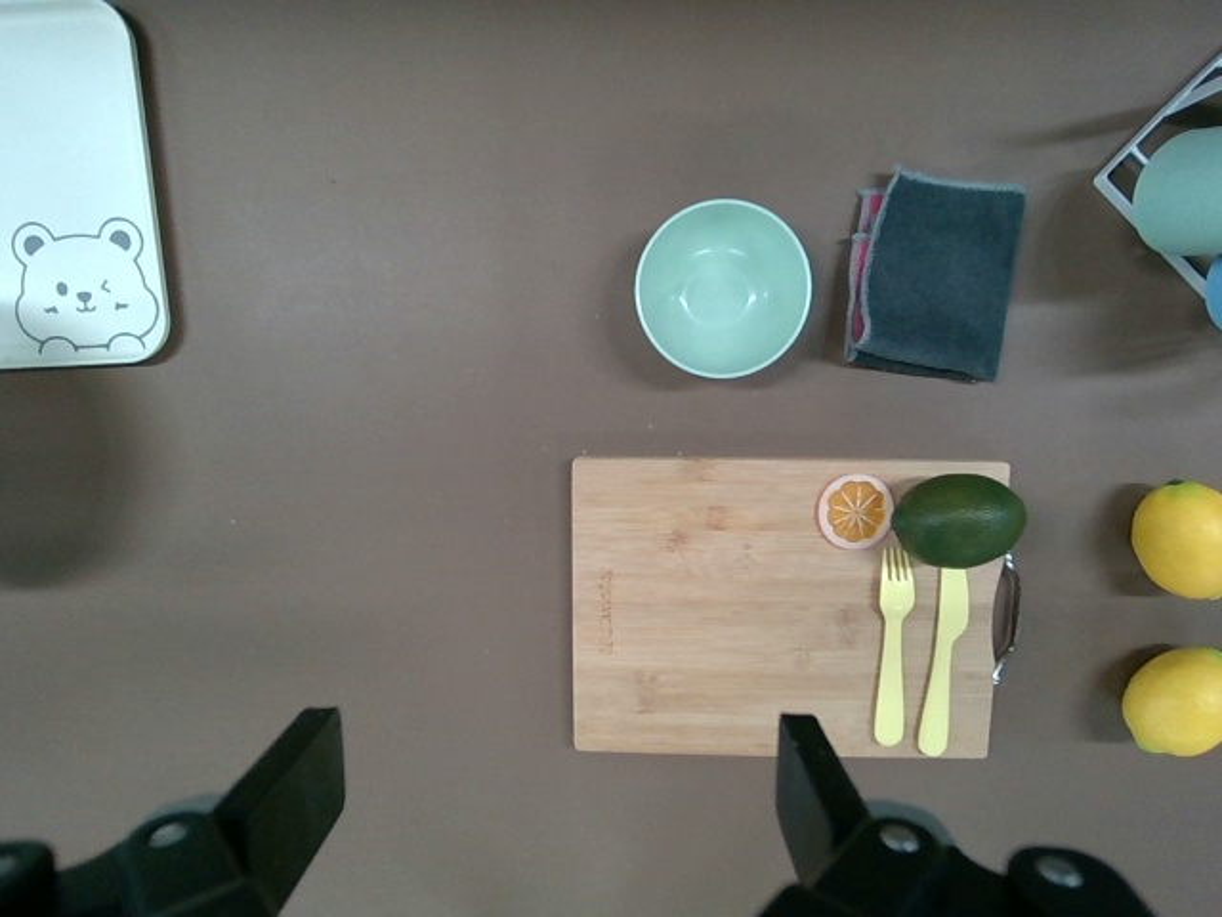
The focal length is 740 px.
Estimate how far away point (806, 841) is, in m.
0.12
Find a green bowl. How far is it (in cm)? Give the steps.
Position in the image: (722, 272)
Endpoints: (724, 199), (724, 377)
Apparent size = 377 − 199 = 178 px
True size ≈ 12.1 cm
Distance = focal length × true size / apparent size = 740 × 12.1 / 178 = 50.3 cm
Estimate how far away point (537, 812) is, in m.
0.62
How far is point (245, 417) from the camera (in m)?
0.59
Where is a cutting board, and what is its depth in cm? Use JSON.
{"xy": [722, 619], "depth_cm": 57.4}
